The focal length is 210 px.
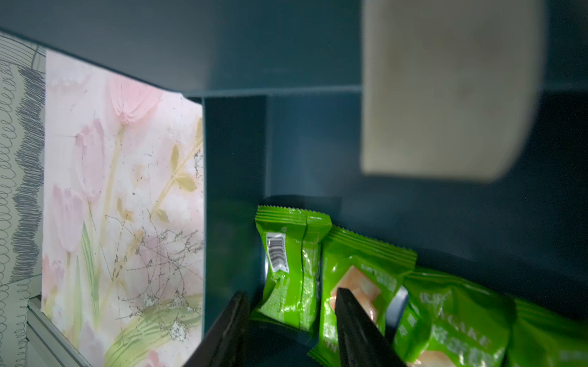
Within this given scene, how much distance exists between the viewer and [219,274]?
0.133 metres

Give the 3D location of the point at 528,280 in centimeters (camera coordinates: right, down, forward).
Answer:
(11.4, 4.4, 10.4)

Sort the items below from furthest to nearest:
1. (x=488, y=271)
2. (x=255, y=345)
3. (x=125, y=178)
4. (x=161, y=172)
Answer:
(x=125, y=178), (x=161, y=172), (x=255, y=345), (x=488, y=271)

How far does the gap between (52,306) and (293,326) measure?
0.468 metres

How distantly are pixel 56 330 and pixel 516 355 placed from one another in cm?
57.0

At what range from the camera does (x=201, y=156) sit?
0.194 meters

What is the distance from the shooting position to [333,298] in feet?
0.418

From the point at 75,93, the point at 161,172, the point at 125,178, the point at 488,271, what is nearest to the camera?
the point at 488,271

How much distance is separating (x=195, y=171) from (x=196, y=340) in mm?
154

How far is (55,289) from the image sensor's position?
34.1 cm

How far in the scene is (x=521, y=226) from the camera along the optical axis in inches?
4.12

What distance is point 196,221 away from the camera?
0.199m

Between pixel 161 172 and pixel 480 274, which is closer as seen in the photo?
pixel 480 274

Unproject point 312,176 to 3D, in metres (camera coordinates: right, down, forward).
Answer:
(0.012, -0.005, 0.147)

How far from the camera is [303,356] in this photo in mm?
139

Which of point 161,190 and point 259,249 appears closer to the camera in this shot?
point 259,249

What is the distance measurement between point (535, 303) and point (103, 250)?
407 mm

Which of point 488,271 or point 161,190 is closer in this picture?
point 488,271

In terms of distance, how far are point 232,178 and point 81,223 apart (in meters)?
0.316

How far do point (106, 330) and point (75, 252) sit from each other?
11.9 cm

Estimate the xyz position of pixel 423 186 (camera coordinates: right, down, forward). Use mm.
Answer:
(73, 2, 121)

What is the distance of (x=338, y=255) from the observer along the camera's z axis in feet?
0.418

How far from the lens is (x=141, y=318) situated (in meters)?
0.241
